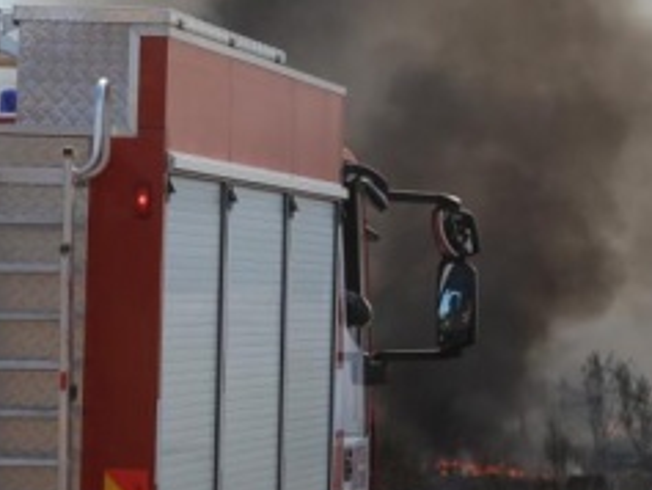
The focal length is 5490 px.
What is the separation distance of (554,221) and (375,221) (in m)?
2.28

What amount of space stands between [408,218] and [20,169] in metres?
52.4

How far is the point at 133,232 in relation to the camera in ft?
50.5

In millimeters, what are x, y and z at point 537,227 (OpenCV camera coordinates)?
(2652, -224, 68775)

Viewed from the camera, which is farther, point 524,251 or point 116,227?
point 524,251

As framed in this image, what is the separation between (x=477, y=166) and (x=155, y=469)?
173 feet

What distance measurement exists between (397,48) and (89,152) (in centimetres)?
5485

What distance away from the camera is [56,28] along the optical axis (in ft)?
51.3

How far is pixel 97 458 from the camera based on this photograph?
15.3 meters

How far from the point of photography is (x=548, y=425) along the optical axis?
61242 millimetres

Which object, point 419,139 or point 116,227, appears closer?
point 116,227

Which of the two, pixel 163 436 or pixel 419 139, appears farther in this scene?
pixel 419 139

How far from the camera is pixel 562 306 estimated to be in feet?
228

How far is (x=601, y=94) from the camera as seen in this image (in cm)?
7070

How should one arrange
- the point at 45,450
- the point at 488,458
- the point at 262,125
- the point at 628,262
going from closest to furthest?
the point at 45,450, the point at 262,125, the point at 488,458, the point at 628,262

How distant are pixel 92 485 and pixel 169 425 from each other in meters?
0.45

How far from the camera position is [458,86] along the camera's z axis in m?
68.9

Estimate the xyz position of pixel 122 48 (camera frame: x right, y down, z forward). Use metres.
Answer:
(-0.58, -0.56, 15.58)

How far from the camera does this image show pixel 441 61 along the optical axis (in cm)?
6930

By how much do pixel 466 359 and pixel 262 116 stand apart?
47.1 meters

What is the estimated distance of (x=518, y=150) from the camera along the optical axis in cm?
6857

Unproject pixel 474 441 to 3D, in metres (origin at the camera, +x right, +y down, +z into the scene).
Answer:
(1.71, 2.26, 63.11)

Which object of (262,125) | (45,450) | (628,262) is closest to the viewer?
(45,450)
